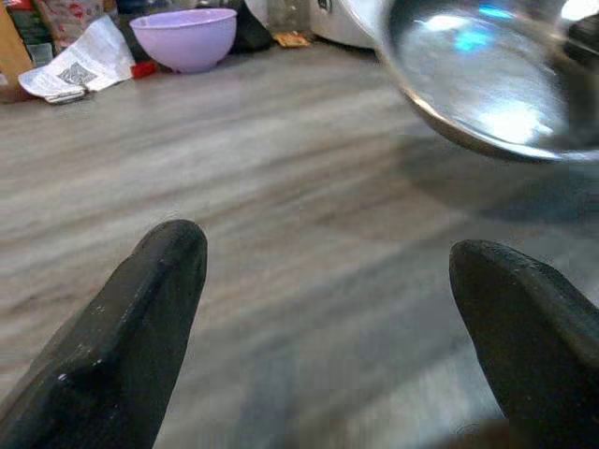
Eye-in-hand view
The distance from the camera to the point at (153, 79) is 48.6 cm.
The point at (321, 21) lies at roughly 53.8 cm from the camera.
The range from the camera to the point at (332, 94) is 39.1 cm.
The distance between the lens and the point at (49, 130) is 36.4 cm.
The real-world distance between the point at (97, 141) and the point at (332, 94) is approximately 22.8 cm.
The point at (97, 141) lies at roughly 33.3 cm from the camera.
Of the point at (140, 70) and the point at (228, 127), the shallower in depth is the point at (228, 127).
The vector from the point at (228, 127) to the point at (153, 79) has a length of 22.0 cm.
